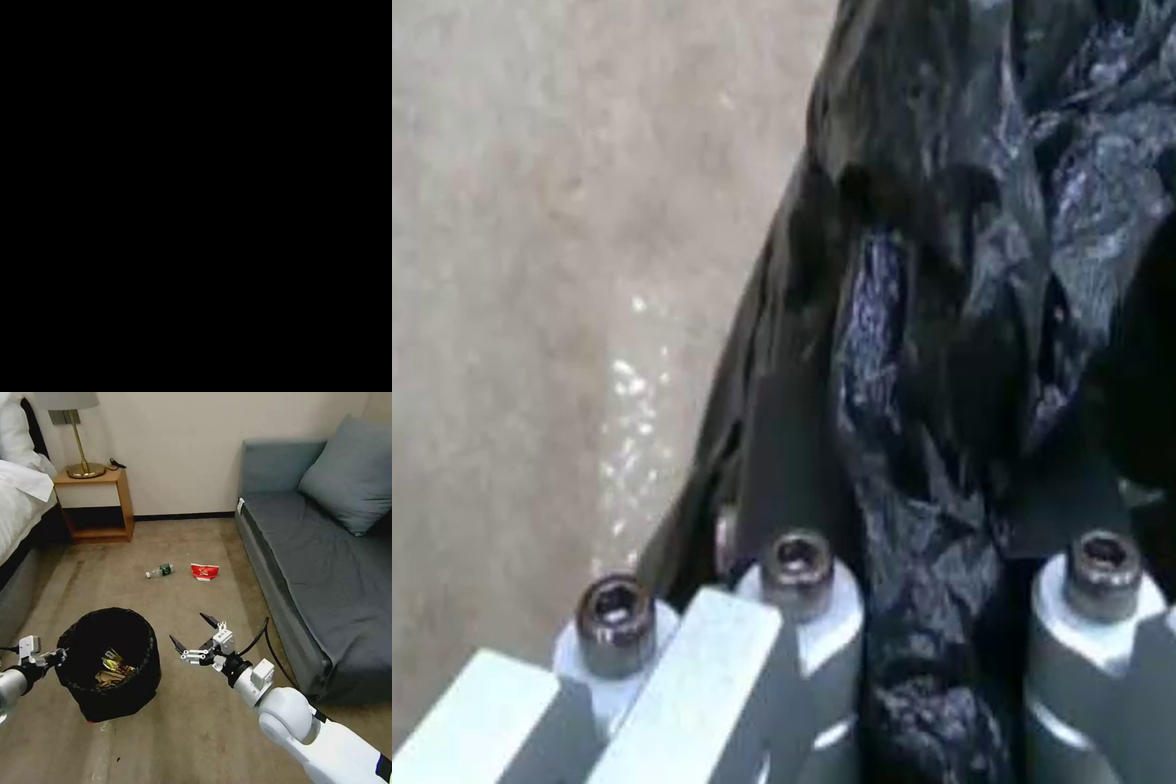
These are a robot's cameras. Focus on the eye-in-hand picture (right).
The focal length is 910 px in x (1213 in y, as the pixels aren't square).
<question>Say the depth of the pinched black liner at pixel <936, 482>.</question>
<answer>10 centimeters</answer>
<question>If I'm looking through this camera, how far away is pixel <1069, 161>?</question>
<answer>11 centimeters</answer>
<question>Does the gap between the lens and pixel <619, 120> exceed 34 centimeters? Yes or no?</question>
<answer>yes</answer>
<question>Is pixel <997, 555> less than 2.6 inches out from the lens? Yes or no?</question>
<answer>no</answer>
